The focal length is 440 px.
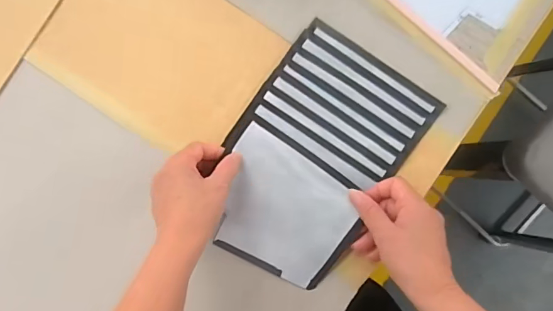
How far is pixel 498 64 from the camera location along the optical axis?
469 mm

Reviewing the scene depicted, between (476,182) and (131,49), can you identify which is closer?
(131,49)

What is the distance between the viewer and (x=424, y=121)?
1.551ft

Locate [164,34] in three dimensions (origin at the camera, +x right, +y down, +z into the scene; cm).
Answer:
(-12.8, -13.9, 50.1)

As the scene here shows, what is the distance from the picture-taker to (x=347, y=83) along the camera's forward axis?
0.480 m

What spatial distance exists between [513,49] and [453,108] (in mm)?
92

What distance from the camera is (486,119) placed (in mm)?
1187

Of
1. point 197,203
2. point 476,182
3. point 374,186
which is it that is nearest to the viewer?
point 197,203

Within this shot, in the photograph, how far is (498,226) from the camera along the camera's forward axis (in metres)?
1.165

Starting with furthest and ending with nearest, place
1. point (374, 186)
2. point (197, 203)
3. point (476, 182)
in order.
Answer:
point (476, 182) > point (374, 186) > point (197, 203)

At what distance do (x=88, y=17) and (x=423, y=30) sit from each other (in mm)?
372

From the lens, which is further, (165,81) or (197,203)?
(165,81)

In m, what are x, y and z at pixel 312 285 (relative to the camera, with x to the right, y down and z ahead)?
(0.040, 0.143, 0.478)

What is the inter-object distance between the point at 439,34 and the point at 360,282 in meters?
0.284

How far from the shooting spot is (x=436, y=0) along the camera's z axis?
1.562 feet

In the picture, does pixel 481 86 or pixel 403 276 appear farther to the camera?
pixel 481 86

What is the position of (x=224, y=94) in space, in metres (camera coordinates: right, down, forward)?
(-0.059, -0.070, 0.500)

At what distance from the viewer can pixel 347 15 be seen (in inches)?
18.99

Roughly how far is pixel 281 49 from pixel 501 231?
94.8 cm

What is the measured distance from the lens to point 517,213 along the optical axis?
1.135 m

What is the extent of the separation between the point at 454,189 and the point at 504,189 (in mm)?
126

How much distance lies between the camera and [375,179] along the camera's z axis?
471mm

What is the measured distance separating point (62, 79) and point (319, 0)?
0.995ft
